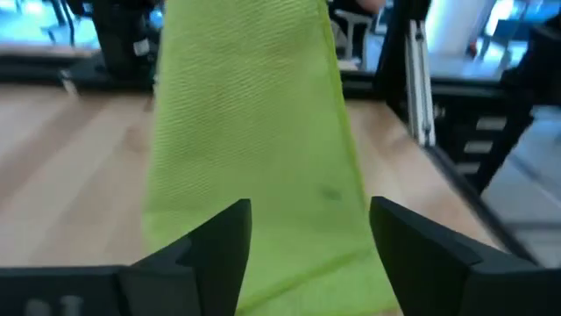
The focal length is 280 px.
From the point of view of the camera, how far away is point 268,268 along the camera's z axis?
6.94 inches

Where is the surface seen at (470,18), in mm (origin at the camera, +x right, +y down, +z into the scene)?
(1782, -1350, 2672)

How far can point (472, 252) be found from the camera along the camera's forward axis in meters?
0.063

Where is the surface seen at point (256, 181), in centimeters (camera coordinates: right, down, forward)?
(-1.8, 1.4, 18.9)

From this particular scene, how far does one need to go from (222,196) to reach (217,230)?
116 millimetres

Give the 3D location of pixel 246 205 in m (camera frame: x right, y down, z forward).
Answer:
(-0.012, 0.015, 0.097)

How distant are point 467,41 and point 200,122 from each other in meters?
3.422

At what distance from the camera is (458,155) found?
458 mm

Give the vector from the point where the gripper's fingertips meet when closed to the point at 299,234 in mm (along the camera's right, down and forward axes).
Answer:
(1, 32, 87)

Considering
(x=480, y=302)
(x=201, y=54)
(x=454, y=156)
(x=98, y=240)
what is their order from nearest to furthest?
(x=480, y=302) < (x=201, y=54) < (x=98, y=240) < (x=454, y=156)

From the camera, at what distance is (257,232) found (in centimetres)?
19.5

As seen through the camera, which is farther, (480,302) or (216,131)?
(216,131)

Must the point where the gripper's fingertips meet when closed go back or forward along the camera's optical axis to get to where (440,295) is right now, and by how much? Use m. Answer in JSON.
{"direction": "back", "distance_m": 0.046}

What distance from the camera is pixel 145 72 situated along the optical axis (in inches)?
14.58

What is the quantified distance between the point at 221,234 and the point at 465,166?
1.678 feet

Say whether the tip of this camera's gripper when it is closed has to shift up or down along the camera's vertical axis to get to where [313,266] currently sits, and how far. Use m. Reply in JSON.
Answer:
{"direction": "down", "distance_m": 0.048}

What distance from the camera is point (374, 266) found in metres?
0.185

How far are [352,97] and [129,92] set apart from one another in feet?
1.013

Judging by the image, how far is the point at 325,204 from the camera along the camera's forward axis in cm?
19.7

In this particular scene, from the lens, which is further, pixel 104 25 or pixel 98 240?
pixel 104 25

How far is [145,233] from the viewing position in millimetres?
194

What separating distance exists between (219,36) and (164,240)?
0.437 feet

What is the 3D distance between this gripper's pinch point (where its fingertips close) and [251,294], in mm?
84

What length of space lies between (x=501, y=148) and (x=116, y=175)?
1.779 ft

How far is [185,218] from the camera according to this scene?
7.58 inches

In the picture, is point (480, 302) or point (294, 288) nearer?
point (480, 302)

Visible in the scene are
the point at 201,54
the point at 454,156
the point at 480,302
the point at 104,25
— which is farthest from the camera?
the point at 454,156
